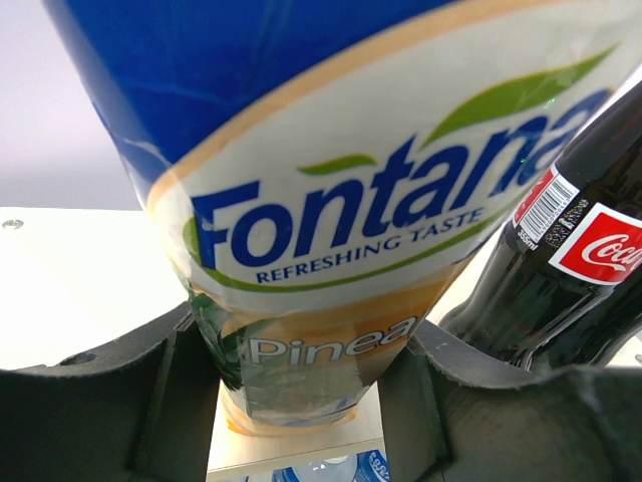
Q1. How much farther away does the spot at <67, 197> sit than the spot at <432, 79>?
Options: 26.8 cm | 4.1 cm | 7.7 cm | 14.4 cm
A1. 26.8 cm

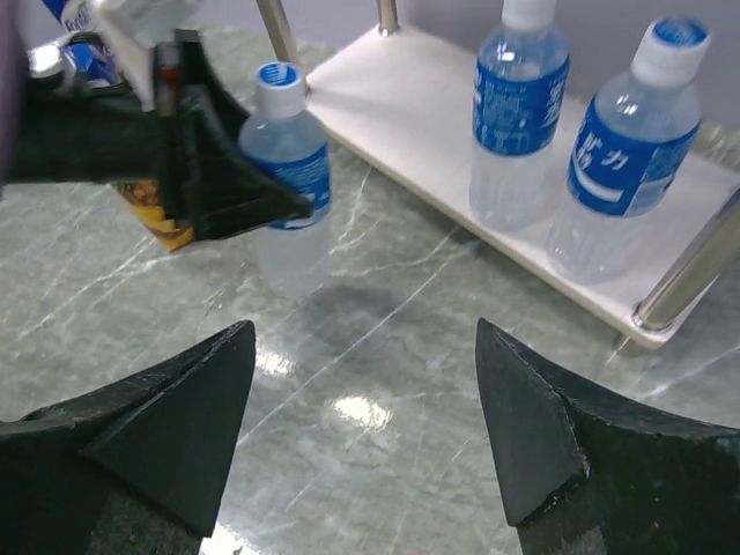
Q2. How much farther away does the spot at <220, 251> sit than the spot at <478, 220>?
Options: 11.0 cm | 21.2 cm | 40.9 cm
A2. 11.0 cm

